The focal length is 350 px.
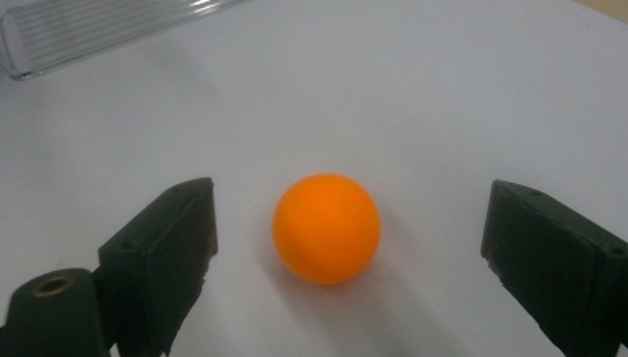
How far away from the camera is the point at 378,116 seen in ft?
0.643

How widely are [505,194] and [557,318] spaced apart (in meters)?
0.028

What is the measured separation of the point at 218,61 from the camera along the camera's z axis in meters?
0.227

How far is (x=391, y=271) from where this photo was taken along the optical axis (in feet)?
0.481

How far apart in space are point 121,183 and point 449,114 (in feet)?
0.578

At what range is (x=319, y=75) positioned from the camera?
21.6 centimetres

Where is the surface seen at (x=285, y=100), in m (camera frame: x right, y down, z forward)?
(-0.016, -0.045, 0.205)

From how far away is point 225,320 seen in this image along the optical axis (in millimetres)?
137

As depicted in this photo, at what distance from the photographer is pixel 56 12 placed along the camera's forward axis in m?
0.263

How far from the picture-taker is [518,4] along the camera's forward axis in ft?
0.849

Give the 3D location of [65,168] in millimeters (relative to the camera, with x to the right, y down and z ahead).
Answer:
(-127, -5, 181)

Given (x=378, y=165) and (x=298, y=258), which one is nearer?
(x=298, y=258)

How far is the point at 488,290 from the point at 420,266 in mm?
28

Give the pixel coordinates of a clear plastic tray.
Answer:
(93, 18)

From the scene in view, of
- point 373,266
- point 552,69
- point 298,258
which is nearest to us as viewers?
point 298,258

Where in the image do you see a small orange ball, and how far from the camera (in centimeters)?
[326,227], 11.8 centimeters

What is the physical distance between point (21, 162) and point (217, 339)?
14.4 centimetres

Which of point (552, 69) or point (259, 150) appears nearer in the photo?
point (259, 150)

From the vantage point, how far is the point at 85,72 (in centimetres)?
22.4
